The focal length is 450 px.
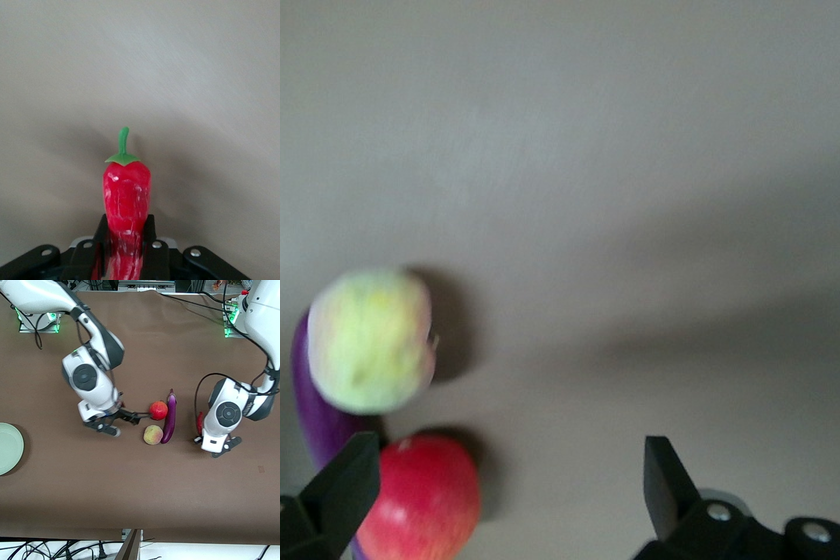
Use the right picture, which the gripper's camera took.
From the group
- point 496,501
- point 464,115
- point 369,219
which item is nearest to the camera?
point 464,115

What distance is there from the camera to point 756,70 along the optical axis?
23.6 cm

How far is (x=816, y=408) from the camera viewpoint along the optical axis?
26.6 centimetres

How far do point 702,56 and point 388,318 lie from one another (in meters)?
0.218

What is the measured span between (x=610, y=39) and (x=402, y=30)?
0.123 meters

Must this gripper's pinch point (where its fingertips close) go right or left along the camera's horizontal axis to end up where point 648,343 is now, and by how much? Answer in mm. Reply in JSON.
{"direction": "right", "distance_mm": 69}

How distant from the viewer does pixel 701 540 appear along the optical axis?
9.7 cm

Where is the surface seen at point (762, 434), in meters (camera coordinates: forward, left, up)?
(0.275, -0.122, -0.094)

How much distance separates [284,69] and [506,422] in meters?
0.270

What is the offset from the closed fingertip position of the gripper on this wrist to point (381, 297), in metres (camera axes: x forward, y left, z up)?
(0.083, 0.083, 0.051)

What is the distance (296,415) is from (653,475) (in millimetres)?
306

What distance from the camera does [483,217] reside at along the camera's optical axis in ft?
0.911

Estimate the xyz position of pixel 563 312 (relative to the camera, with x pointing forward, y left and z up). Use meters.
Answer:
(0.281, -0.002, -0.020)

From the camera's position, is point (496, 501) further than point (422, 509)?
Yes

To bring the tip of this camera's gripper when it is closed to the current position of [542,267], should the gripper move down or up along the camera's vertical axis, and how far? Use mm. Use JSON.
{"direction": "up", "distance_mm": 68}

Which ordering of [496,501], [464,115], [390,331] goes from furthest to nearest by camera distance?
[496,501]
[464,115]
[390,331]

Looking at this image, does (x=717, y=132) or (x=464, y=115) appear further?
(x=464, y=115)

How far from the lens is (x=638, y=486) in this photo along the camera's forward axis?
29.7 cm

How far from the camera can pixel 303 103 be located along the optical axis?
0.922 feet

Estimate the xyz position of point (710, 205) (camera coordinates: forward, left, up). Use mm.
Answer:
(253, -84, 42)

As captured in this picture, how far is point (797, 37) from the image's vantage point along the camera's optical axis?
0.756ft

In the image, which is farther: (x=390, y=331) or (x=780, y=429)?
(x=780, y=429)

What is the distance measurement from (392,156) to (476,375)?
15.1 centimetres

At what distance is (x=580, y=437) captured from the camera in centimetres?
29.7

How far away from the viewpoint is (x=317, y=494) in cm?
11.2

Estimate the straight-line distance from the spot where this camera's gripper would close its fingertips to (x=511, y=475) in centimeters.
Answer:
16.8

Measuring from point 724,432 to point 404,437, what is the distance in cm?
21.8
